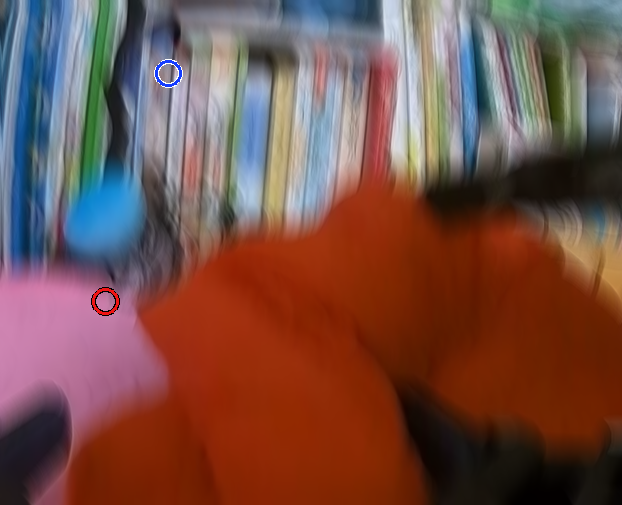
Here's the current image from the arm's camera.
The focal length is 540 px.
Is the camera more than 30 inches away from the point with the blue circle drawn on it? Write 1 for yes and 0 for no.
0
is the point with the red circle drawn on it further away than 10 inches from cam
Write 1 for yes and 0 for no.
1
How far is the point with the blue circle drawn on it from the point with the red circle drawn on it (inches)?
8.0 inches
